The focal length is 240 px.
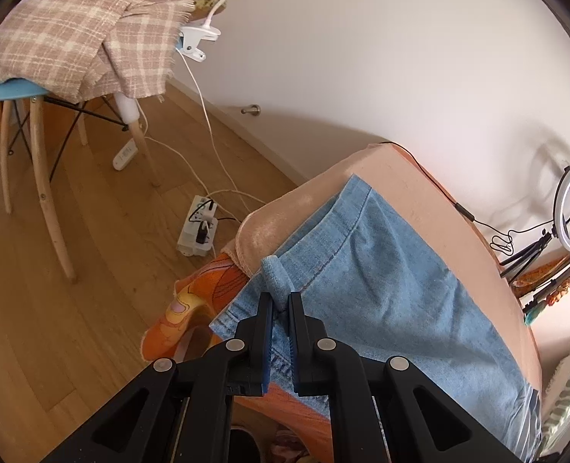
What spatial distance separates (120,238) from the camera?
1.525 ft

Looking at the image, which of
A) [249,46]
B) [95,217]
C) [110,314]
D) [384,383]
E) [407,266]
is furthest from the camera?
[249,46]

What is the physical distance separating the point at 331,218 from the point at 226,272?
0.357ft

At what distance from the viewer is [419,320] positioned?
0.18 m

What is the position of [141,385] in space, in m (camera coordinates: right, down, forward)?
(-0.045, 0.048, 0.051)

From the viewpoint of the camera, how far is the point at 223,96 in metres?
0.86

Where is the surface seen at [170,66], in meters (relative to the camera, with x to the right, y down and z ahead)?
(-0.176, -0.259, 0.267)

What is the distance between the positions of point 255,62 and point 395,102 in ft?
1.73

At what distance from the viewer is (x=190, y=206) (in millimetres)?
599

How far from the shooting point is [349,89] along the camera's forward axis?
0.59 metres

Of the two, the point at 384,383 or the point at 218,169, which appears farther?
the point at 218,169

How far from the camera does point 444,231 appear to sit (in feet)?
1.13

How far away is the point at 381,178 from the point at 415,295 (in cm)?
21.0

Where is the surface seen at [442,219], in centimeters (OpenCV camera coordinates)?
(30.5, -2.4, 38.0)

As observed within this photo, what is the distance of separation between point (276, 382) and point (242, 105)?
0.95 meters

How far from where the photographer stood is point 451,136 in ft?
1.58

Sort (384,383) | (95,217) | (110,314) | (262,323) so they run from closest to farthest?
(384,383) → (262,323) → (110,314) → (95,217)

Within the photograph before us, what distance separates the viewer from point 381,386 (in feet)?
0.20

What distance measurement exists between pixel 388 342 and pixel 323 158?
27.32 inches

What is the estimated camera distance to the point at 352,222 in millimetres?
221

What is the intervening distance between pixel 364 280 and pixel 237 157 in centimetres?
74.0

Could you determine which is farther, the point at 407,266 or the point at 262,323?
the point at 407,266
